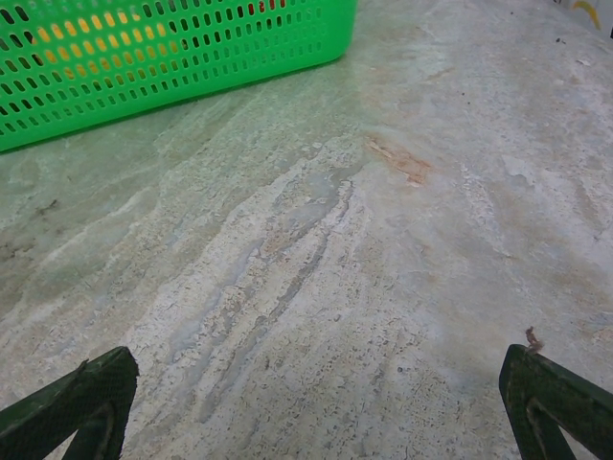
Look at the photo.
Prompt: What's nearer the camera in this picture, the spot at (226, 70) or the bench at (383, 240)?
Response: the bench at (383, 240)

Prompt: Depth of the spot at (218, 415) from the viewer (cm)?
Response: 13cm

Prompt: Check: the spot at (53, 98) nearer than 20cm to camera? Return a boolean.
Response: false

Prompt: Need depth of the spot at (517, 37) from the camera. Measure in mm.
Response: 307mm

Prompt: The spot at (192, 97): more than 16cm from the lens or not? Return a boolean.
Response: true

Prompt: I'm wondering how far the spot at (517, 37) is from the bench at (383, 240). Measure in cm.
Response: 25cm

